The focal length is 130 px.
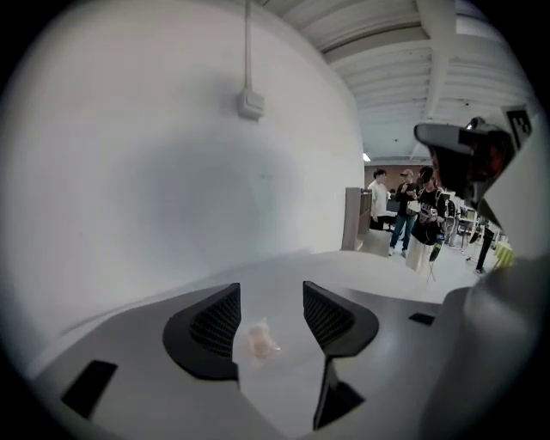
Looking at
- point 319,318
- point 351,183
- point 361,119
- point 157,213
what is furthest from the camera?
point 361,119

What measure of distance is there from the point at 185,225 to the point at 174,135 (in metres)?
0.24

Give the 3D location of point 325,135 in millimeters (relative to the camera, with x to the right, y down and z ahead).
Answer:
(346, -563, 733)

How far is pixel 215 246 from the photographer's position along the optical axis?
1.233ft

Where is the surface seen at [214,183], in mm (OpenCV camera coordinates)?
(-168, -107, 349)

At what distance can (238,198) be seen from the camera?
40.8 cm

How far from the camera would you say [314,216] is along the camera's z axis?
0.74 metres

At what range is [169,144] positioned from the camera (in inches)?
9.86

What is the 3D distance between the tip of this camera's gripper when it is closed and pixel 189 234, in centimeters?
31.8

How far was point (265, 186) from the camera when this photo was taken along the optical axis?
47.0 cm

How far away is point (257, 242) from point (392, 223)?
3.76m

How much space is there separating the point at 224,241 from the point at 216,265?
83 mm

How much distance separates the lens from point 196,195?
320mm

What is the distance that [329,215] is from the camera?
0.87m

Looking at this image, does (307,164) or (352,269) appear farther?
(307,164)

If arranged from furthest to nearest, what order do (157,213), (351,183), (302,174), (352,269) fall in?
1. (351,183)
2. (302,174)
3. (352,269)
4. (157,213)

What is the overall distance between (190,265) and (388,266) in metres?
0.67

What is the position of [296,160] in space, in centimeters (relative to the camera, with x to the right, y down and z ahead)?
(11.3, -28.3, 57.1)

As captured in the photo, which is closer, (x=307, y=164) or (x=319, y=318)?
(x=319, y=318)

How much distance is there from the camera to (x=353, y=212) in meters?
1.06

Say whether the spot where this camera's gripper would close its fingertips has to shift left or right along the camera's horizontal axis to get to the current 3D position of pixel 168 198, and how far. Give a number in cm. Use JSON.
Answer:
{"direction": "left", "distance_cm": 27.0}

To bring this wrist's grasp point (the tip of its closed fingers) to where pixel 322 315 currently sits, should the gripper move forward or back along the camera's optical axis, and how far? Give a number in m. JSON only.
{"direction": "back", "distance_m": 0.041}

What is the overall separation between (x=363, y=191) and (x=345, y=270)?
1157 millimetres

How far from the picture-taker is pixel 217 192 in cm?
35.9

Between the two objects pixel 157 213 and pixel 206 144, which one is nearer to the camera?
pixel 157 213

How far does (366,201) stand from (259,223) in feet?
4.55

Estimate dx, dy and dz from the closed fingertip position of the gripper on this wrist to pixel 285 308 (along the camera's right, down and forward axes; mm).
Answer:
(23, 155, 163)
